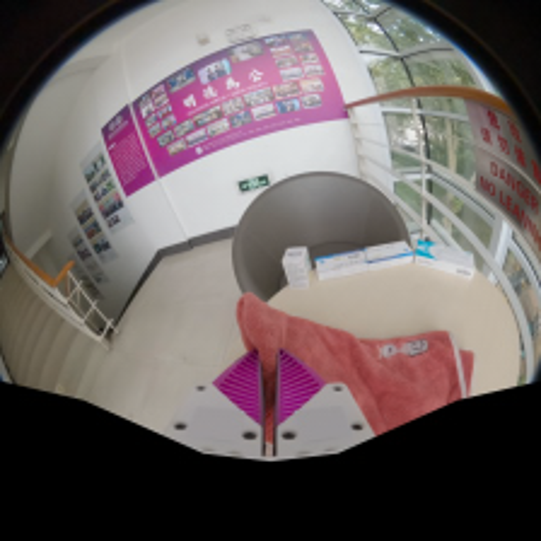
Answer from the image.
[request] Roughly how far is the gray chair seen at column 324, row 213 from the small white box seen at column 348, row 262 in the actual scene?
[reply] ~624 millimetres
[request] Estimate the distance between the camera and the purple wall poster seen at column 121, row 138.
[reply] ~1750 millimetres
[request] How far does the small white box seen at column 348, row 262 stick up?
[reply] ~21 millimetres
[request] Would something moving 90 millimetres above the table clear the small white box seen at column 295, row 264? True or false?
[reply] True
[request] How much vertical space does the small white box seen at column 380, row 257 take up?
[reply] ~20 millimetres
